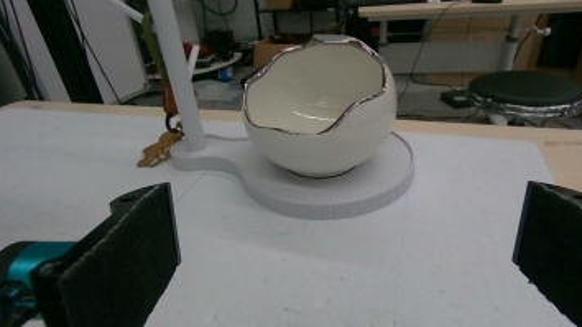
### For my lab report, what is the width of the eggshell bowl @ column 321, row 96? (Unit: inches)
4.9 inches

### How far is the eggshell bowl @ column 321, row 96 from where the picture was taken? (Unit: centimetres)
33.9 centimetres

